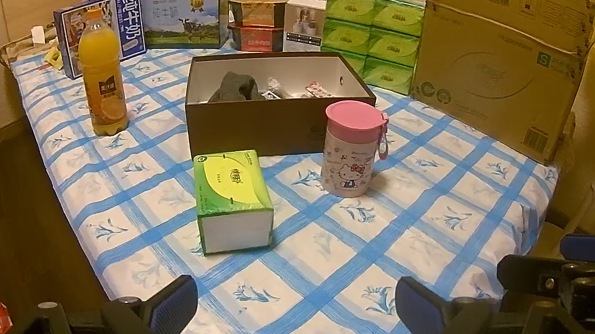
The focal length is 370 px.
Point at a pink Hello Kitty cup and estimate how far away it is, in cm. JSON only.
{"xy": [357, 124], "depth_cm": 54.0}
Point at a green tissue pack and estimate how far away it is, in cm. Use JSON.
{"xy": [233, 200], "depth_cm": 47.3}
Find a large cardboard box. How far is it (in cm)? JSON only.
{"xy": [505, 37], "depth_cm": 65.9}
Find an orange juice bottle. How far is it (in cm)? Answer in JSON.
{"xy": [99, 46], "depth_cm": 61.9}
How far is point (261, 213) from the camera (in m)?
0.478
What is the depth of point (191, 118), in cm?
60.7
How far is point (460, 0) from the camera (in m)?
0.698
